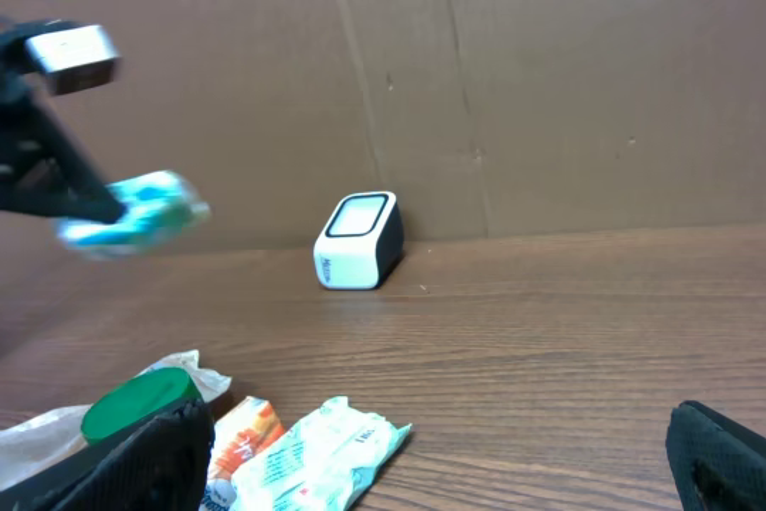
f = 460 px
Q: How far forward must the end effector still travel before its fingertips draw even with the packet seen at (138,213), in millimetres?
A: ~217 mm
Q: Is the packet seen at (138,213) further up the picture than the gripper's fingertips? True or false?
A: True
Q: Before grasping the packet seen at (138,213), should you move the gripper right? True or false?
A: False
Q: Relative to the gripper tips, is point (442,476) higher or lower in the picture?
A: Lower
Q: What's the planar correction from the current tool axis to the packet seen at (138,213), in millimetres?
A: Left by 211 mm / down by 32 mm
